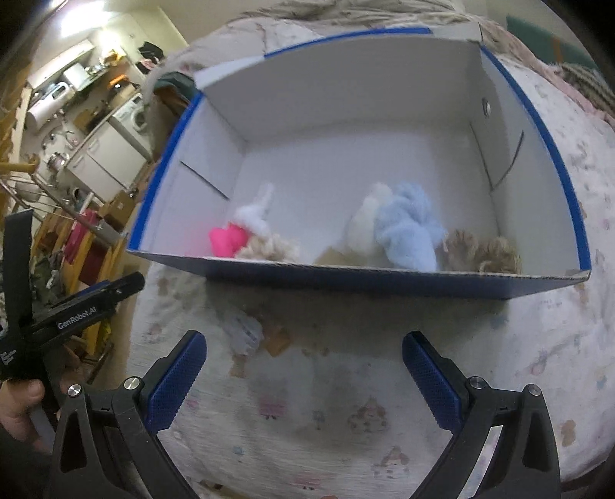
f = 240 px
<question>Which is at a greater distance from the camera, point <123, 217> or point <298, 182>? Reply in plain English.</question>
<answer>In terms of distance to the camera, between point <123, 217> and point <298, 182> the larger belongs to point <123, 217>.</answer>
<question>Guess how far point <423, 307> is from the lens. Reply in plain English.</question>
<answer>Point <423, 307> has a depth from the camera of 18.0 centimetres.</answer>
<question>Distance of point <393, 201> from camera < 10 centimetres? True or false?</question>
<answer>false</answer>
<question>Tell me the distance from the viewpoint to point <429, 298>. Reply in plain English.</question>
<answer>The estimated depth of point <429, 298> from the camera is 18.1 centimetres.</answer>
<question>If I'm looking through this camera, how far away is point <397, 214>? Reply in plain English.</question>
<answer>Measured from the camera, point <397, 214> is 16.4 centimetres away.</answer>
